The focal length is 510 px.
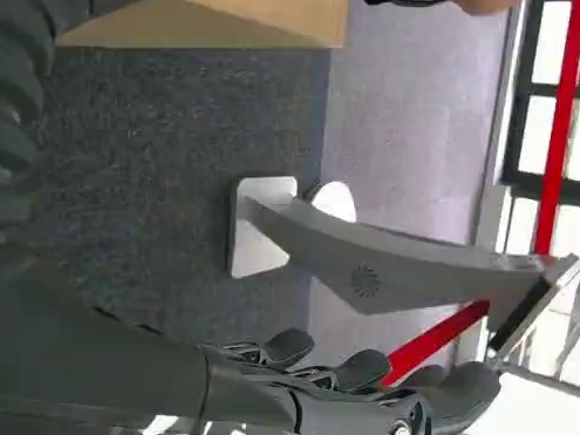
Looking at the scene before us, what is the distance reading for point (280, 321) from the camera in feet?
6.049

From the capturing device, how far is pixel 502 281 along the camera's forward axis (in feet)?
3.680

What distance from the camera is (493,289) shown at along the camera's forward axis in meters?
1.139

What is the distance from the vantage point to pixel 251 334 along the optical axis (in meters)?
1.749
